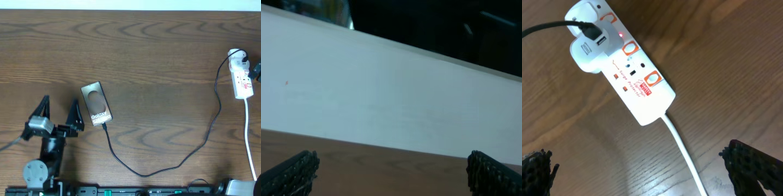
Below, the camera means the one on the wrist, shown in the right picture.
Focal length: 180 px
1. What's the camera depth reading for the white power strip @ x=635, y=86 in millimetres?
248
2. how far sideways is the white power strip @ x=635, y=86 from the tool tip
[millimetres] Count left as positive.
-5
